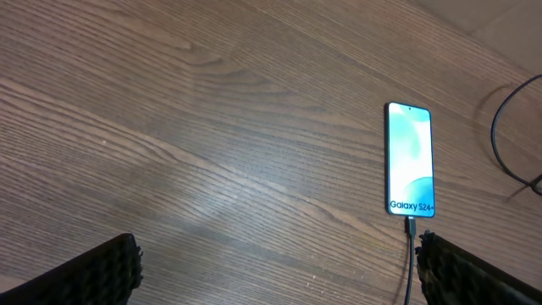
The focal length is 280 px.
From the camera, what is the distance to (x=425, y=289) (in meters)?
0.084

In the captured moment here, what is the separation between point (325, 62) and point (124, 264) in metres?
0.356

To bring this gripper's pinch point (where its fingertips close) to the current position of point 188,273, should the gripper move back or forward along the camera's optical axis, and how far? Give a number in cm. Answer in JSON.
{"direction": "forward", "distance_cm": 18.6}

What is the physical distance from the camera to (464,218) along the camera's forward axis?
400 millimetres

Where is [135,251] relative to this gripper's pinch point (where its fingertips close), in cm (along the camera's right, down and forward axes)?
(-4.7, 0.1, 0.0)

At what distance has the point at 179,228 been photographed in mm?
286

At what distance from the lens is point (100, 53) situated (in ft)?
0.971

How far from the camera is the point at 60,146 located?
0.269m

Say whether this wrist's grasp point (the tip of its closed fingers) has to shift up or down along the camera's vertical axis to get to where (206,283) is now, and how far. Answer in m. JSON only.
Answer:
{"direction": "down", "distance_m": 0.101}

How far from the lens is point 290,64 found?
363mm

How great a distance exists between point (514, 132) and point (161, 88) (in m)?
0.565

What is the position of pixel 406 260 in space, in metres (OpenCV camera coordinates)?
(0.177, 0.141, 0.358)

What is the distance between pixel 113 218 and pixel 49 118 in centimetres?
11.8

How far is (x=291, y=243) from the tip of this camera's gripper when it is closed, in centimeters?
23.5

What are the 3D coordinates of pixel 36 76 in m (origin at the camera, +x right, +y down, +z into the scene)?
(-0.236, -0.077, 0.274)

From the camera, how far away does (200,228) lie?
0.292 m

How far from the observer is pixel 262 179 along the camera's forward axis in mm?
322

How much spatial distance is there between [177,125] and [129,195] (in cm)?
8.7

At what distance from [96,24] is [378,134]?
1.213 ft

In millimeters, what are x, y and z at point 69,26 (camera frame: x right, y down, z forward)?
(-217, -136, 292)

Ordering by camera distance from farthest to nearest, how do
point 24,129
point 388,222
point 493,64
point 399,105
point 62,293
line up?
1. point 493,64
2. point 399,105
3. point 388,222
4. point 24,129
5. point 62,293

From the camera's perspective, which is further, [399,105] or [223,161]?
[399,105]

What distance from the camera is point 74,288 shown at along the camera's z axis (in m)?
0.067

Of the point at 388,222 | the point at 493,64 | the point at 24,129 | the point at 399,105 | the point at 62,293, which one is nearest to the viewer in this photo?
the point at 62,293

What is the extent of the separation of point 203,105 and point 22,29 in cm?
19.4

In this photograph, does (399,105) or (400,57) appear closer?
(399,105)

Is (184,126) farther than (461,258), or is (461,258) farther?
(184,126)
